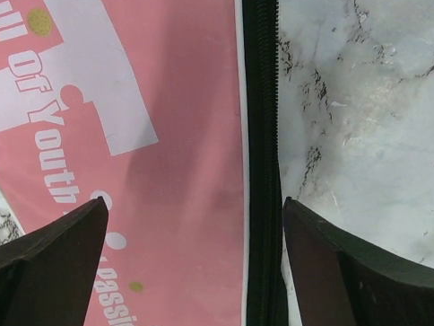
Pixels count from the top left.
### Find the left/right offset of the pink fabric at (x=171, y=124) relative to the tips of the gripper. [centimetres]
1.1 centimetres left

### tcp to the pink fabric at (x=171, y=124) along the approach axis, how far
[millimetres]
~34 millimetres

